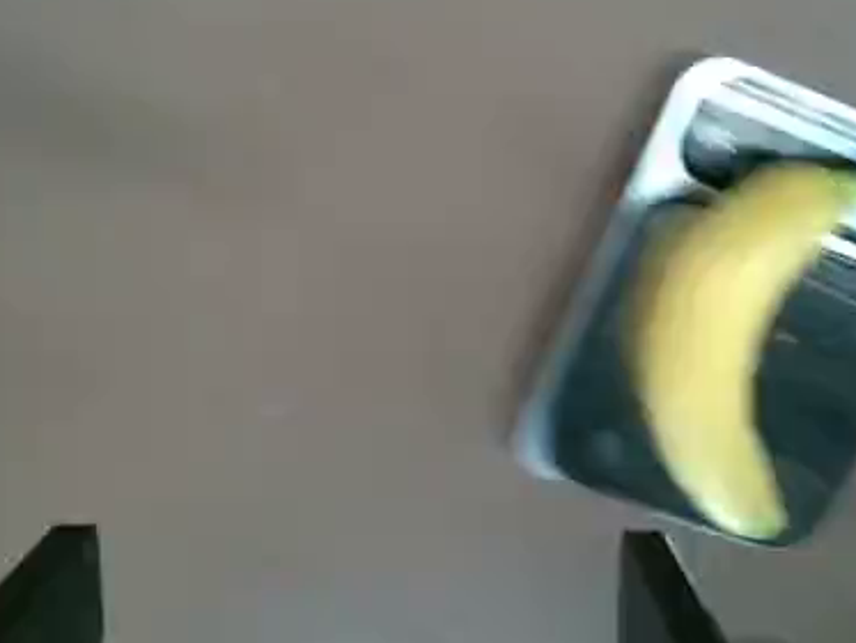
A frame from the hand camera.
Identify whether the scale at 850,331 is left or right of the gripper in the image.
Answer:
Right.
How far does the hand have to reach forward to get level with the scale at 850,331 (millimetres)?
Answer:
243 mm.
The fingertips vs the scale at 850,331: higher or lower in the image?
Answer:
Lower.
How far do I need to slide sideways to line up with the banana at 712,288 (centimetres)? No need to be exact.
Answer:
Right by 13 cm.
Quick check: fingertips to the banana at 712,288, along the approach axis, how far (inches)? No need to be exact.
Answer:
8 in.
